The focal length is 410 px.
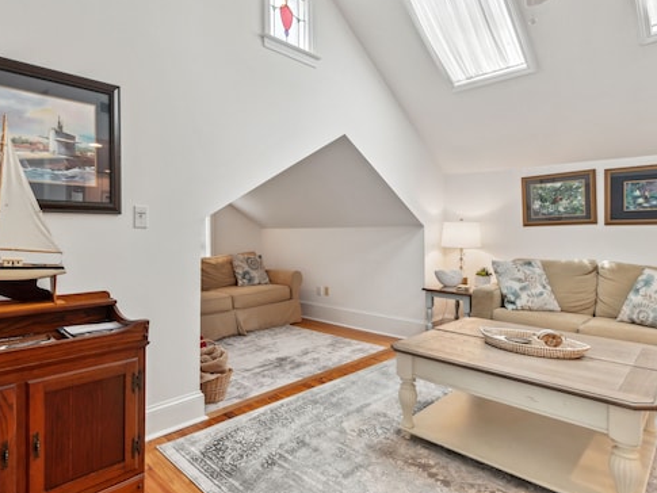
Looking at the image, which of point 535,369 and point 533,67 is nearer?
point 535,369

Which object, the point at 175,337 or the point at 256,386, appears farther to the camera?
the point at 256,386

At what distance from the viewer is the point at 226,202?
2587mm

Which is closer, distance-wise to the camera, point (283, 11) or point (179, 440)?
point (179, 440)

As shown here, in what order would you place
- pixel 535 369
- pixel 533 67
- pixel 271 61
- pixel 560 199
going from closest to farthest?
pixel 535 369 < pixel 271 61 < pixel 533 67 < pixel 560 199

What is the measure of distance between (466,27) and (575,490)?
3185 millimetres

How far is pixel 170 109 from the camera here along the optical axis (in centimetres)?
226

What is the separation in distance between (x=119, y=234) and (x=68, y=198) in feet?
1.01

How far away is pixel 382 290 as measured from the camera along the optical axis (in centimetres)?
470

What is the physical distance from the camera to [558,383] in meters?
1.83

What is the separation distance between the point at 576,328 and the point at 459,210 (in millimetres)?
1805

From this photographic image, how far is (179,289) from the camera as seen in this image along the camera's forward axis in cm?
234

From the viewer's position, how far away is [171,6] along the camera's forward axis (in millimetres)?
2243

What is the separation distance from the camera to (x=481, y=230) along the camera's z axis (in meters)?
4.51

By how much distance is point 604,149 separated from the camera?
374cm

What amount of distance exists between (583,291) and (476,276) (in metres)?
1.03

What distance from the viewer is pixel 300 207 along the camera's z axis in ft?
16.4

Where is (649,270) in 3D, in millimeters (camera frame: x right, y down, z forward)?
(2405, 174, 3348)

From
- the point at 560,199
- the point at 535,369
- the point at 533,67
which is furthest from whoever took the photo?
the point at 560,199

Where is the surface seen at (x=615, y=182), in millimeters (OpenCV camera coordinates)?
(2452, -560, 3774)

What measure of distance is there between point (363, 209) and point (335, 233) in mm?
711

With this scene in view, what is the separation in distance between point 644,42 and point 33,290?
3936mm

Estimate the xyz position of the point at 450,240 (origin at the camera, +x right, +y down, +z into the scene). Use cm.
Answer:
(121, -7, 427)
